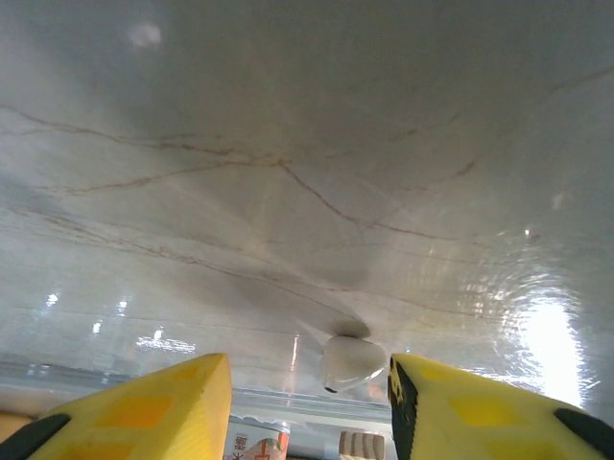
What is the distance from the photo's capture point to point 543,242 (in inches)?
2.26

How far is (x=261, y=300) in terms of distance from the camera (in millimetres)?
90

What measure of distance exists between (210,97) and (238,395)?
0.208 metres

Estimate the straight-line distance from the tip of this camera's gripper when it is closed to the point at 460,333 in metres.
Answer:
0.039

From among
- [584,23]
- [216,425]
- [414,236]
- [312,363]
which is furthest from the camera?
[312,363]

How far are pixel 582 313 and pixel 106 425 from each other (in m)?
0.091

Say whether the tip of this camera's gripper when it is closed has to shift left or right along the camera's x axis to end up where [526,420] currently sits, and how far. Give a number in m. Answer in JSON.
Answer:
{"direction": "right", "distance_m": 0.035}

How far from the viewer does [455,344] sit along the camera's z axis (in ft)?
0.328

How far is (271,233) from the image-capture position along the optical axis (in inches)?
2.54

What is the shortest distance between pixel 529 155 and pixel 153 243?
0.210ft

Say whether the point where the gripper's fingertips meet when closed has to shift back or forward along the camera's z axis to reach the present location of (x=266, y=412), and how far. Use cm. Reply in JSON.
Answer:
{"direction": "forward", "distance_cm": 13.4}

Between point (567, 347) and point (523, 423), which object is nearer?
point (523, 423)

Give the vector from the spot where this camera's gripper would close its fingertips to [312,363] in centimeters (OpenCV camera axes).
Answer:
(0.2, 1.2, 4.2)

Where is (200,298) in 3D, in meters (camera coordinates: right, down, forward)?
(-0.026, 0.017, 0.095)

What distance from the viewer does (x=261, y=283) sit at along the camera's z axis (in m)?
0.082

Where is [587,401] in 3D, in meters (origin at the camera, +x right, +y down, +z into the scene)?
(0.102, 0.061, 0.133)

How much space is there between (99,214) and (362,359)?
0.071 m

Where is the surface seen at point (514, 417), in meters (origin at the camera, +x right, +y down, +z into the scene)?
(0.036, 0.031, 0.063)

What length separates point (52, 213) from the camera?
68 mm

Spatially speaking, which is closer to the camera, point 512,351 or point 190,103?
point 190,103

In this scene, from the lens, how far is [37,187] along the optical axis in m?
0.062

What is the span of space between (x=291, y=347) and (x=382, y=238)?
71 millimetres

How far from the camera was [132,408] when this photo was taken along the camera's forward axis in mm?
67

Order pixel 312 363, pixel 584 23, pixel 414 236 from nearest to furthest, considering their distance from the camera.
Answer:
pixel 584 23 < pixel 414 236 < pixel 312 363

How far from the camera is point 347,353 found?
0.325ft

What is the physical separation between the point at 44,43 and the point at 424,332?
0.303 feet

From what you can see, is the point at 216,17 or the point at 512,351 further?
the point at 512,351
